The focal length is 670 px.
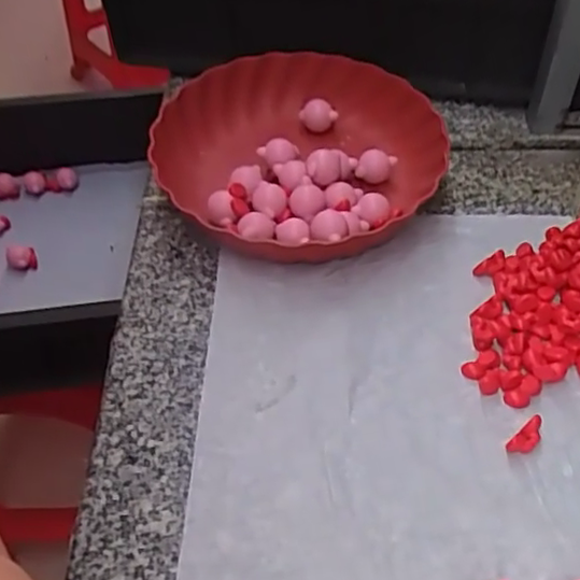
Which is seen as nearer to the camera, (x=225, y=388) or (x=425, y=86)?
(x=225, y=388)

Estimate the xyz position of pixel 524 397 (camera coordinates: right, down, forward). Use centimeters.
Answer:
(16.2, 7.4, 44.4)

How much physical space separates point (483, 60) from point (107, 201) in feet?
1.86

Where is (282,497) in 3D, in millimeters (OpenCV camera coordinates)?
(-5, 128, 402)

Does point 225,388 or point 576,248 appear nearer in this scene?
point 225,388

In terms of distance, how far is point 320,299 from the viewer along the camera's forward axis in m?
0.52

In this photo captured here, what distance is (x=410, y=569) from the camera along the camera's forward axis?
37.0cm

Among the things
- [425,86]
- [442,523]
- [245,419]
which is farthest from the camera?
[425,86]

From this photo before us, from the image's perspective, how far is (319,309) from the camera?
509mm

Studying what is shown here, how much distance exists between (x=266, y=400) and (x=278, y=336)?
0.06 meters

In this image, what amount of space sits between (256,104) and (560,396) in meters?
0.39

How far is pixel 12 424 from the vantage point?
1175 millimetres

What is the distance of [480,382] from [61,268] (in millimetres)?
657

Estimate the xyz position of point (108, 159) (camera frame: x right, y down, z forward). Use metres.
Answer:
(-0.264, -0.188, 1.025)

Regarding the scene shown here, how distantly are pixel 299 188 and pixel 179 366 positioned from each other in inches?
7.04

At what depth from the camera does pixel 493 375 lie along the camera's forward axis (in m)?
0.45

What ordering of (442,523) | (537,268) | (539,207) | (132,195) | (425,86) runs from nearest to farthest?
(442,523), (537,268), (539,207), (425,86), (132,195)

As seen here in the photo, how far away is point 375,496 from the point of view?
0.40m

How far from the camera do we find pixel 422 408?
1.462ft

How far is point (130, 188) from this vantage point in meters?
1.00

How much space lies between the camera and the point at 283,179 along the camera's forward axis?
0.58 m

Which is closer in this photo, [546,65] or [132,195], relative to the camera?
[546,65]

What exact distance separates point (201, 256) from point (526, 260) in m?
0.26
